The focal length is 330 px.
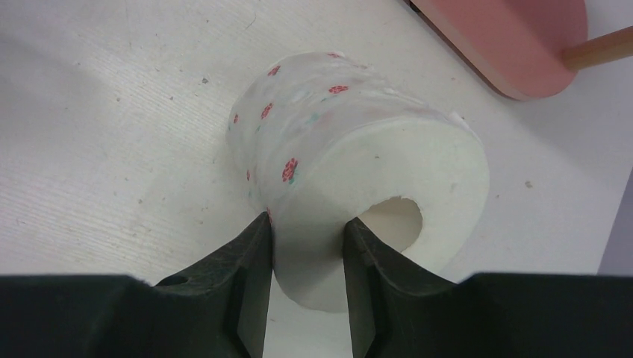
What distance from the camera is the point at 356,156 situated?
0.113 metres

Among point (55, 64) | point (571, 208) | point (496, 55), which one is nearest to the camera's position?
point (55, 64)

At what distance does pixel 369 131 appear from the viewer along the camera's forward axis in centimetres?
11.0

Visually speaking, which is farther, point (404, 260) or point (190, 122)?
point (190, 122)

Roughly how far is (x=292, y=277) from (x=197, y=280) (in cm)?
6.9

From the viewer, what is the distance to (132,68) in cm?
26.0

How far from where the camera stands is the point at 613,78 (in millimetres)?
457

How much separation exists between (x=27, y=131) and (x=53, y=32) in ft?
0.254

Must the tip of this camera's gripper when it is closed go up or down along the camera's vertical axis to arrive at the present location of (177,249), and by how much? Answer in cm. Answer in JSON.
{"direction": "down", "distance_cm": 4.2}

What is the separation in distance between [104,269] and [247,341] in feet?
0.757

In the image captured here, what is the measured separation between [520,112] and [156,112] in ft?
1.351

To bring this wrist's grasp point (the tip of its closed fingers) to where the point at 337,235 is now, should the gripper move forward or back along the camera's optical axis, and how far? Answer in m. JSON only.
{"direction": "back", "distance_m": 0.018}

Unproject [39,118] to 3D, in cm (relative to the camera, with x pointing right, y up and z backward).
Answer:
(-20.7, 4.5, -24.0)

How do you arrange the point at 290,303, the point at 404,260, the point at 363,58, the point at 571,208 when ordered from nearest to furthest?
the point at 404,260 < the point at 290,303 < the point at 363,58 < the point at 571,208

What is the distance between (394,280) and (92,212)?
264 mm

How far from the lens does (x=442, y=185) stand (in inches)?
5.41

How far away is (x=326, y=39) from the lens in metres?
0.314

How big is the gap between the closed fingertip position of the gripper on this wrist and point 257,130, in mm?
49

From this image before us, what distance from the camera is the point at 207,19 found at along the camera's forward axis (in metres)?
0.278

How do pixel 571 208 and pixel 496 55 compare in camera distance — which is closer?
pixel 496 55

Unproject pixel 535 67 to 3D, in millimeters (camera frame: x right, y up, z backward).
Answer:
(256, 128, -370)

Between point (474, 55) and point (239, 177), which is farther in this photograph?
point (474, 55)

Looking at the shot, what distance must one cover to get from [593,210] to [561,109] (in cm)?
15.3

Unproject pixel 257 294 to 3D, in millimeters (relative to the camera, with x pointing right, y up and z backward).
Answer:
(-17, -36, -101)

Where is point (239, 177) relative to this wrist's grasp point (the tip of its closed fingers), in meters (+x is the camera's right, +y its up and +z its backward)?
(-0.064, 0.019, -0.140)

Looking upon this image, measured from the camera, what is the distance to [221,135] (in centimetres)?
28.4

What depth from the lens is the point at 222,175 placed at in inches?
11.21
